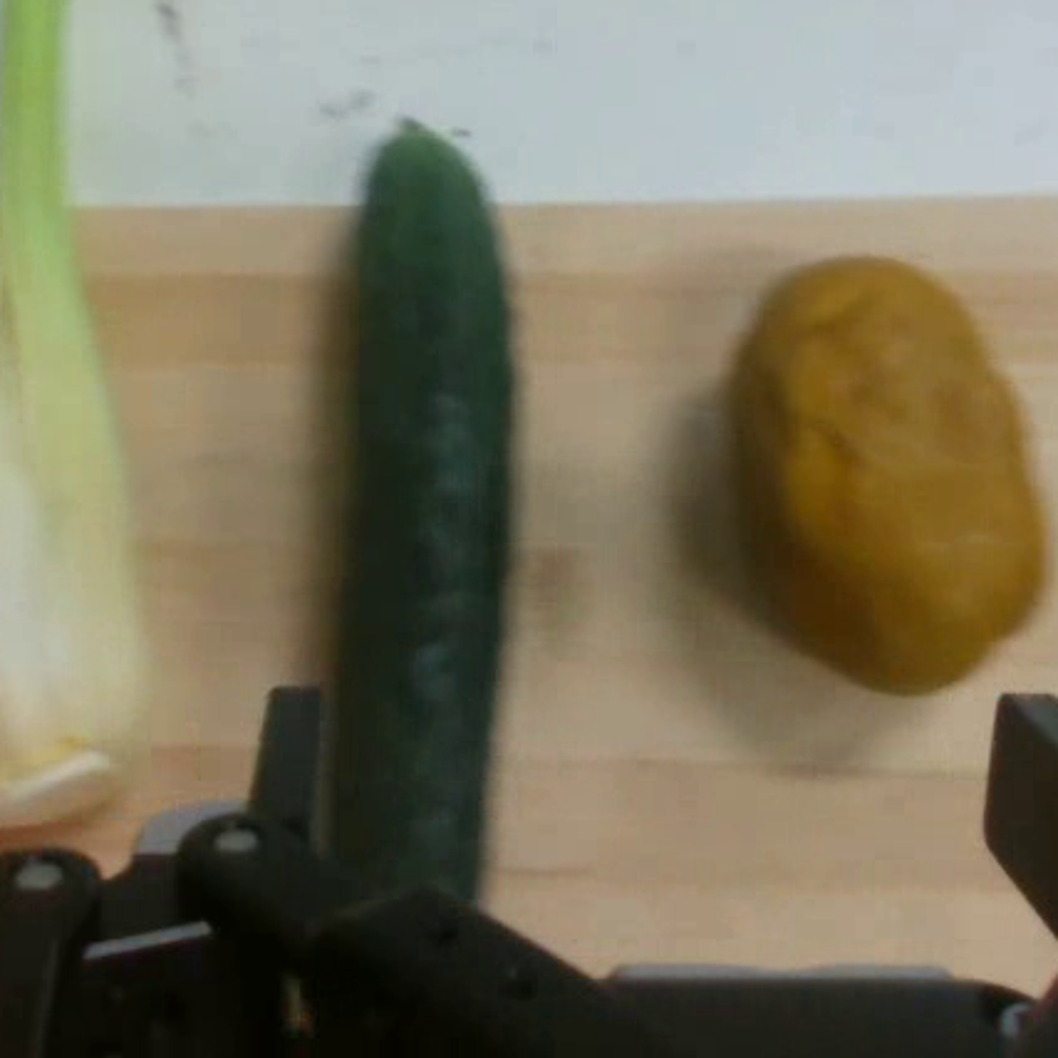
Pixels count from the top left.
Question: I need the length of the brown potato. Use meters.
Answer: approximately 0.092 m

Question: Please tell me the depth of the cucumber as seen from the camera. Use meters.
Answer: approximately 0.314 m

